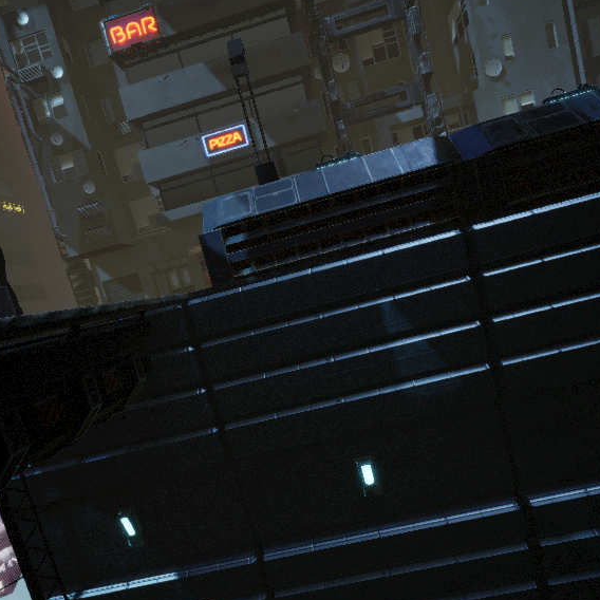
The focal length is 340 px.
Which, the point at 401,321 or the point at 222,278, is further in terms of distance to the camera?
the point at 222,278

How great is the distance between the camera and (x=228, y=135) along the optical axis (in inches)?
639

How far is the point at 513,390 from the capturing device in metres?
6.81

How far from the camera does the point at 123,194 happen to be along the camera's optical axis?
19987 millimetres

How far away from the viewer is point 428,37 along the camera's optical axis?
22.3 meters

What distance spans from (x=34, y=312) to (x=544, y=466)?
34640 mm

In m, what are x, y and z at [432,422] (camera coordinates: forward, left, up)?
(7.19, -2.89, -2.66)

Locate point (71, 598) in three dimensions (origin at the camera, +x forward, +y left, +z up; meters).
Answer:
(7.93, 5.41, -7.09)

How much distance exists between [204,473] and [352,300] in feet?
17.0

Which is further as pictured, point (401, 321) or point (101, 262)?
point (101, 262)

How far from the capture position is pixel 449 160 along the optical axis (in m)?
7.13

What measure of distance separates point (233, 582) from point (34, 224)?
1369 inches

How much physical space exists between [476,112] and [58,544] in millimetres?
24379

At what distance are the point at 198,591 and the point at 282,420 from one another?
4.60m

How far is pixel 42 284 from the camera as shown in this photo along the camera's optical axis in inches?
1189

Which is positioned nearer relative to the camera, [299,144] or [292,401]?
[292,401]

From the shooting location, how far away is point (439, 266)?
265 inches

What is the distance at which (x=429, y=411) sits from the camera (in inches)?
274

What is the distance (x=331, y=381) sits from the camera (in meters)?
7.07

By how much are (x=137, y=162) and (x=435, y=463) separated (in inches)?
827

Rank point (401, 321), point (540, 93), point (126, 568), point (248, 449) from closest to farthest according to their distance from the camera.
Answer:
point (401, 321) → point (248, 449) → point (126, 568) → point (540, 93)

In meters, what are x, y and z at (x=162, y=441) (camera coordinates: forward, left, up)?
(7.51, 3.06, -3.15)

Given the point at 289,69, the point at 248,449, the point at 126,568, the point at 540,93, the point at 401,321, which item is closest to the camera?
the point at 401,321
